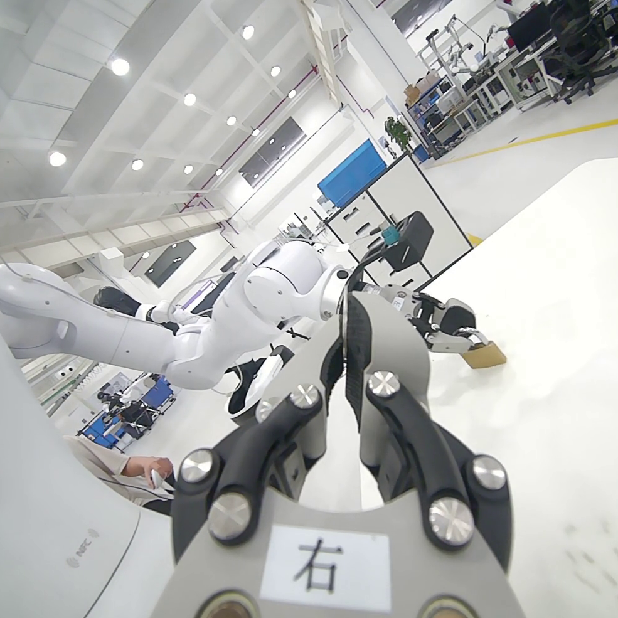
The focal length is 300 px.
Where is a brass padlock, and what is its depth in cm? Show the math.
Position in the image: (488, 355)
Edge pixels: (466, 360), (501, 351)
Size in the image = √((501 - 466)² + (360 - 351)²) = 36 px
Actual size ≈ 4.0 cm
Depth = focal length × actual size / size in the image = 300 × 4.0 / 36 = 33.3 cm
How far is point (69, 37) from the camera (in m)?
2.306
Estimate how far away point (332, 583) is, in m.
0.048
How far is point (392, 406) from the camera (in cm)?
8.3
